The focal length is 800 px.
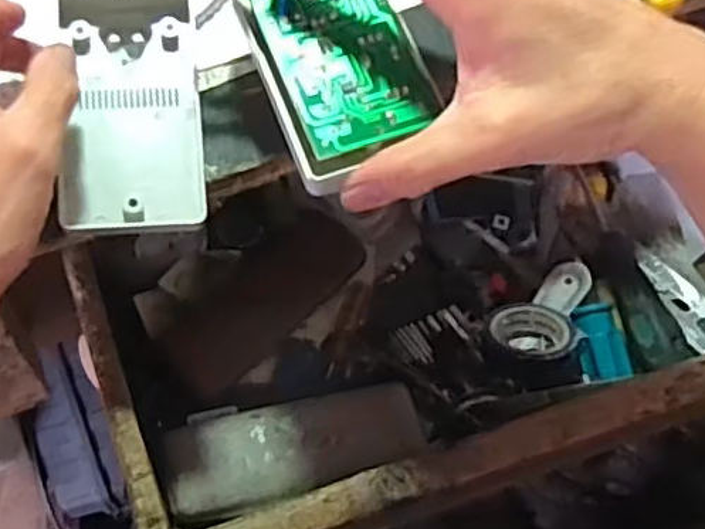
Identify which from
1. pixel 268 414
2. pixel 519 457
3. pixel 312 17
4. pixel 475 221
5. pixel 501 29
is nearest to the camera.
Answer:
pixel 501 29

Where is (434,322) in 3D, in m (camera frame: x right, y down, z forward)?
(0.052, 0.039, 0.546)

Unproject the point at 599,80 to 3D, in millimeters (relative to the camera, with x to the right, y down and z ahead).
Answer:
(85, -65, 304)

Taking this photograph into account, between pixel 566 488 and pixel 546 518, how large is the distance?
0.046 metres

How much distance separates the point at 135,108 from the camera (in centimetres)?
36.2

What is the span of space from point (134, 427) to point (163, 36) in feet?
0.630

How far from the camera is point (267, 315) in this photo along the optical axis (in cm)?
51.5

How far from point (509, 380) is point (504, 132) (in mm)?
247

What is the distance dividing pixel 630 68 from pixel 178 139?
185mm

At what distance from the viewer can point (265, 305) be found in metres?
0.516

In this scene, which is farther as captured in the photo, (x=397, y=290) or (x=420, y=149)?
(x=397, y=290)

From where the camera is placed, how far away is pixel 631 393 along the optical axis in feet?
1.434

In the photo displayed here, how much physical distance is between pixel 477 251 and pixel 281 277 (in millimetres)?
143

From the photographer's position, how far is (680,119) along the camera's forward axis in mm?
307

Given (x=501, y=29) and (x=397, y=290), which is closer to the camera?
(x=501, y=29)

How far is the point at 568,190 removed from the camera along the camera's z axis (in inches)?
23.01

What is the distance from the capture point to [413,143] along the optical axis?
315 mm

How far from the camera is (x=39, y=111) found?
0.968ft

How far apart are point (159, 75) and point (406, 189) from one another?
135mm

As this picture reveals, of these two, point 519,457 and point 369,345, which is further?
point 369,345

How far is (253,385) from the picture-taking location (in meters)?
0.496

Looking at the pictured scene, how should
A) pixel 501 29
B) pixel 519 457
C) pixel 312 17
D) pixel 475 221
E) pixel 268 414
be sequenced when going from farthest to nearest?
1. pixel 475 221
2. pixel 268 414
3. pixel 519 457
4. pixel 312 17
5. pixel 501 29

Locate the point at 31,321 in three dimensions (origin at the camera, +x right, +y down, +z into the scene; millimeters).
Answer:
(-216, 39, 513)
